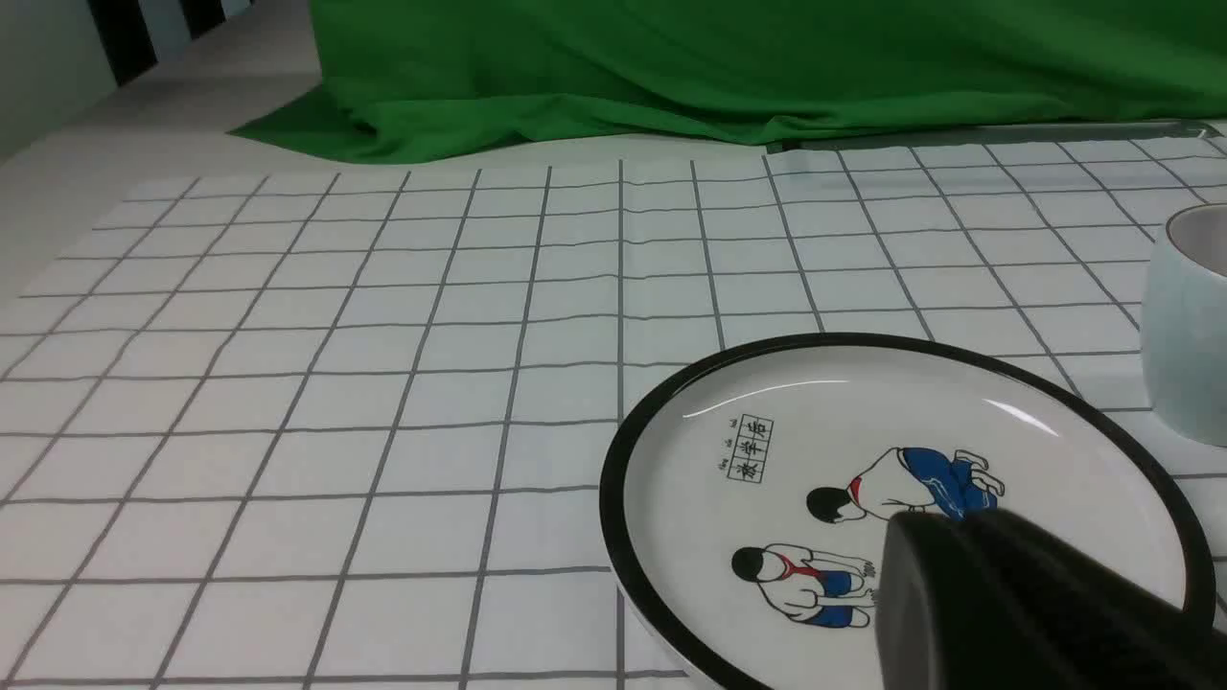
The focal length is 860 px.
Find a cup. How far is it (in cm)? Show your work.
Location: (1189, 325)
Opposite edges: (1183, 210), (1183, 435)
Span in the image = 435 - 210 = 225 px
True span ≈ 8.7 cm
Depth = focal length * true span / span in the image = 860 * 8.7 / 225 = 33.3 cm
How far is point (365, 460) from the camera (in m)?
0.35
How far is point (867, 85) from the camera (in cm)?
60.7
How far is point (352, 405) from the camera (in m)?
0.38
